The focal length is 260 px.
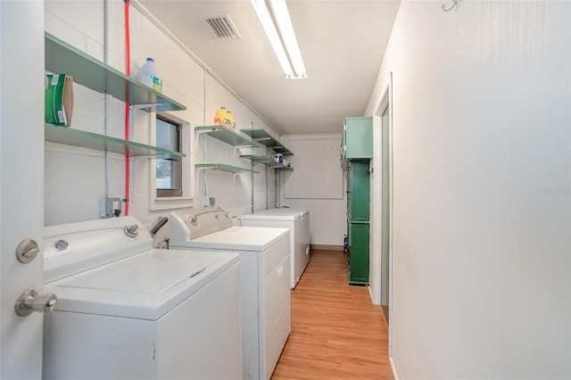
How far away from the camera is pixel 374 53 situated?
2.31 meters

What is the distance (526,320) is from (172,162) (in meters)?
2.28

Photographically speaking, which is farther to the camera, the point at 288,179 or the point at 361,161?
the point at 288,179

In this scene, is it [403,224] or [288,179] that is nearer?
[403,224]

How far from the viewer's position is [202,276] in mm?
1083

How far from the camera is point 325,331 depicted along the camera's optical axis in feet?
7.86

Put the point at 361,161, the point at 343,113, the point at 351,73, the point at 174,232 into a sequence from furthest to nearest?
1. the point at 343,113
2. the point at 361,161
3. the point at 351,73
4. the point at 174,232

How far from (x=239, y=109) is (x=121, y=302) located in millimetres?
3027

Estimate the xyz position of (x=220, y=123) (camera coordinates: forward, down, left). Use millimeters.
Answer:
(2607, -659, 641)

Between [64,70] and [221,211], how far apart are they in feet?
4.65

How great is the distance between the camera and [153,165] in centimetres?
188

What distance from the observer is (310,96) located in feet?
11.2

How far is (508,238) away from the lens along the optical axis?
2.08 ft

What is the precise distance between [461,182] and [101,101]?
1786 mm

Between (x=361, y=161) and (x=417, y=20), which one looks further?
(x=361, y=161)

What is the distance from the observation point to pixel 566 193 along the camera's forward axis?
0.48 meters

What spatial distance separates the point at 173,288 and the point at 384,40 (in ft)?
7.47

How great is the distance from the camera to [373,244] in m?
3.04

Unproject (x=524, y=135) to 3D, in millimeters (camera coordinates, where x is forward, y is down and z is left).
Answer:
(582, -121, -527)

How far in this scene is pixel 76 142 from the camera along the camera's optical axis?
49.3 inches

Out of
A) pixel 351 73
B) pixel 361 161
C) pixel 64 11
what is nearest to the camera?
pixel 64 11

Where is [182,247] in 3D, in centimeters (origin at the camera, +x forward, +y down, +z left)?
(174, 38, 68)

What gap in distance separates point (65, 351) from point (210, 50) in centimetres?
224
